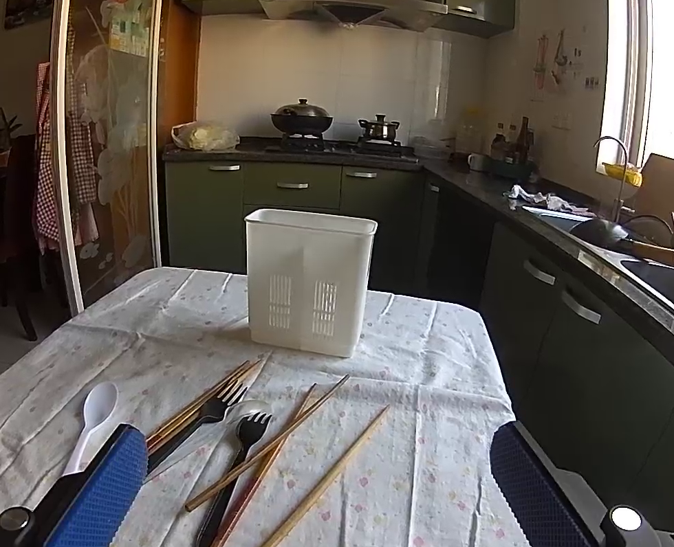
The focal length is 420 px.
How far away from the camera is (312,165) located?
196.1 centimetres

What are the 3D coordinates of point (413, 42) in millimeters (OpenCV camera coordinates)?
(469, -1388, 2247)

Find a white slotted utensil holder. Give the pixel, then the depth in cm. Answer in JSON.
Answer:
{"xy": [311, 280], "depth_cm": 47.2}

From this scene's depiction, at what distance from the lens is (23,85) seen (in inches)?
83.09

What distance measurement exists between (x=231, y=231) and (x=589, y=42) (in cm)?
190.0

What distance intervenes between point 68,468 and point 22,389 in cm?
15.4

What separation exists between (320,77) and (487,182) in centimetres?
123.0

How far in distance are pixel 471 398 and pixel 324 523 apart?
0.226 metres

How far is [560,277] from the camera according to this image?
0.795 meters

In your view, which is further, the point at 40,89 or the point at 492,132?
the point at 492,132

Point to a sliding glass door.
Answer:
(111, 136)

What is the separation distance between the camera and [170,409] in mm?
381

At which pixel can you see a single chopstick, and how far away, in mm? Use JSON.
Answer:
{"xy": [318, 493], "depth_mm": 300}

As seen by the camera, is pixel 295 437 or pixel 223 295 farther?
pixel 223 295

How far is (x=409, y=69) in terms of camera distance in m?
2.305

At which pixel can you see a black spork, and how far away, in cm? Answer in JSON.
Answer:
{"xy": [251, 432], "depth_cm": 35.7}

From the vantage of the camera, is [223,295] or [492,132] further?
[492,132]

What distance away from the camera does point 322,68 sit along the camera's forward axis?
7.494 feet

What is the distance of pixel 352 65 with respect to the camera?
7.498ft

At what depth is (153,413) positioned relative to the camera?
0.374m

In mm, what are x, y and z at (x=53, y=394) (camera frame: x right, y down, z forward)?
(-309, 125, 373)

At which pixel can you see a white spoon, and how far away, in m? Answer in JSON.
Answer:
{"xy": [94, 421], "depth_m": 0.345}

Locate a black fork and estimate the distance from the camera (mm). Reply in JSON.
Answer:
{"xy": [208, 418], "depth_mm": 372}
